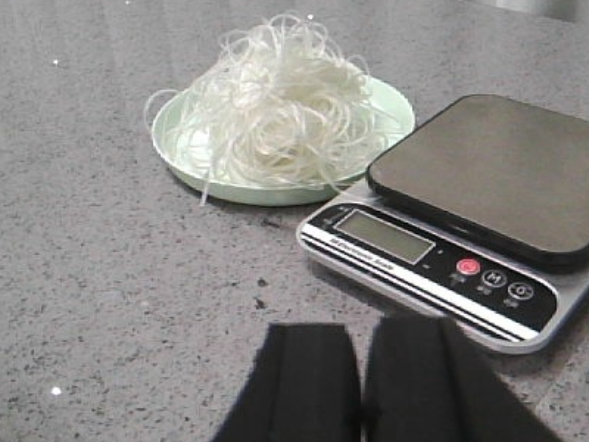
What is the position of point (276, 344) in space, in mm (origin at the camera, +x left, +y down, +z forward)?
(2, 17, 102)

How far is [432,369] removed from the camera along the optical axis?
0.314 feet

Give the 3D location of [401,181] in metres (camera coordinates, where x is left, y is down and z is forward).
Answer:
(-0.062, -0.022, 0.414)

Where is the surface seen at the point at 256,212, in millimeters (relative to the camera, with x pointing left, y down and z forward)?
(23, -5, 457)

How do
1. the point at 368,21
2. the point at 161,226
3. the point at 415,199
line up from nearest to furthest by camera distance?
the point at 415,199 < the point at 161,226 < the point at 368,21

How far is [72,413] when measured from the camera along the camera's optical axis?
13.43 inches

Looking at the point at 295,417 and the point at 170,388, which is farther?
the point at 170,388

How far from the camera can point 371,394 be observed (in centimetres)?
9.3

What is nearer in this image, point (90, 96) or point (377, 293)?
point (377, 293)

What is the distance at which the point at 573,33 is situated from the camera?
66.0cm

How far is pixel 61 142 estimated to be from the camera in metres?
0.533

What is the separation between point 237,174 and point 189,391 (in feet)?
0.485

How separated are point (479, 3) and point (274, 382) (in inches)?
29.63

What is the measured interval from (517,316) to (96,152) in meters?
0.316

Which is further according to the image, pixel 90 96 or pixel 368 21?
pixel 368 21

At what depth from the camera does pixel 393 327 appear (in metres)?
0.106

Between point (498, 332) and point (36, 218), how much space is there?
0.287 m

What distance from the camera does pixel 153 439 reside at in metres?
0.327

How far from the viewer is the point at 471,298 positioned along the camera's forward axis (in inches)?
13.96

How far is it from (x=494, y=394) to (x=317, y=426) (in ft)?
0.070

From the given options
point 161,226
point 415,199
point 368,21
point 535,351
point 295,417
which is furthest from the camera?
point 368,21

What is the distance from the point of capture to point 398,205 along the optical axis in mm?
421

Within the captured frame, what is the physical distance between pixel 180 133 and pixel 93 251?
0.419 ft
